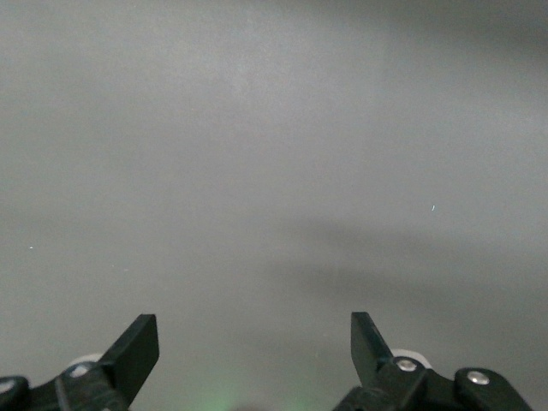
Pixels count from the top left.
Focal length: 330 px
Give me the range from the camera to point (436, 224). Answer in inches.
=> Approximately 21.4 in
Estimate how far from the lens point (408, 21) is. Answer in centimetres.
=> Approximately 48.0 cm
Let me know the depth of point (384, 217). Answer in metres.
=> Approximately 0.549 m
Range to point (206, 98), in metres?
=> Approximately 0.531 m
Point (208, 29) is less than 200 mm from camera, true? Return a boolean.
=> False
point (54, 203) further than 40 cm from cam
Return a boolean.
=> True
